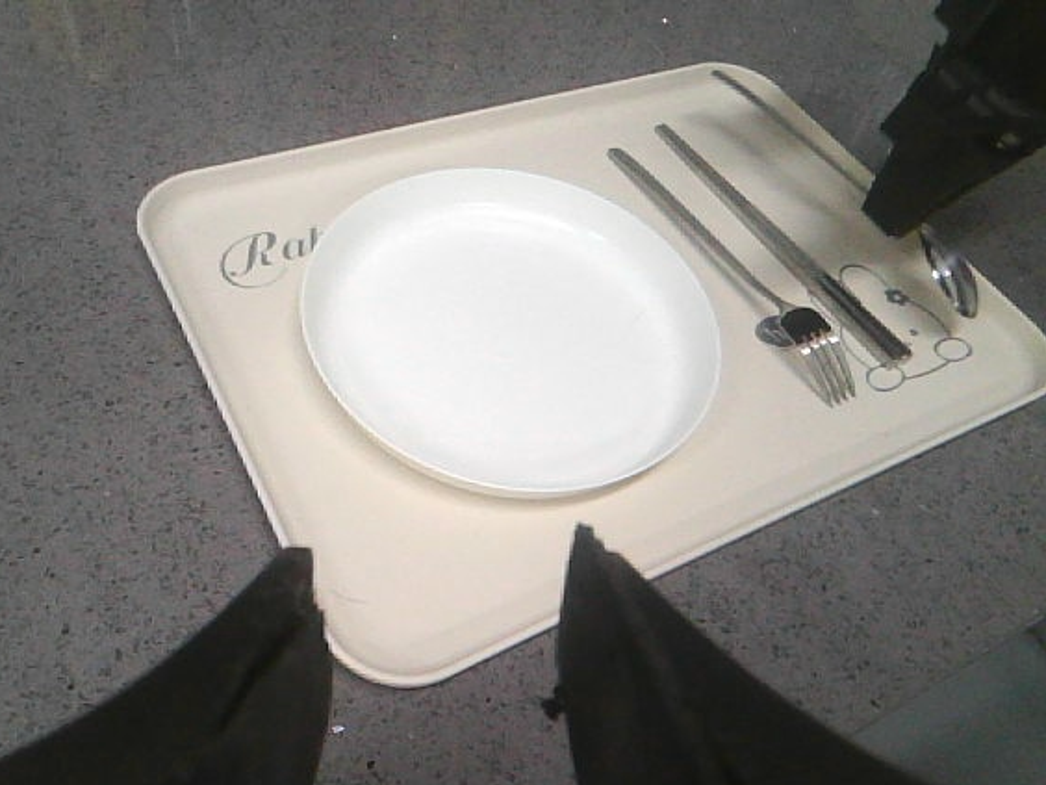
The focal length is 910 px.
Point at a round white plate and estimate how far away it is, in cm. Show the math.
Position in the image: (501, 323)
Edge pixels: (321, 238), (695, 425)
Span in pixels = sqrt((695 - 321)**2 + (425 - 238)**2) = 418 px
True span ~ 18.1 cm
Depth = focal length * true span / span in pixels = 910 * 18.1 / 418 = 39.4 cm
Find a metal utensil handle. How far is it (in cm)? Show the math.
Position in the image: (822, 286)
Edge pixels: (658, 125), (900, 361)
Span in pixels = sqrt((900 - 658)**2 + (361 - 125)**2) = 338 px
True span ~ 18.4 cm
Depth = focal length * true span / span in pixels = 910 * 18.4 / 338 = 49.5 cm
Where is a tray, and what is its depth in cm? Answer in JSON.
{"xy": [436, 574], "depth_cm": 33.5}
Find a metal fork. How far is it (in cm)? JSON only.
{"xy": [818, 347], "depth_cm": 42.6}
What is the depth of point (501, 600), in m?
0.332
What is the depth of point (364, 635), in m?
0.317
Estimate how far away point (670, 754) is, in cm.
8.2
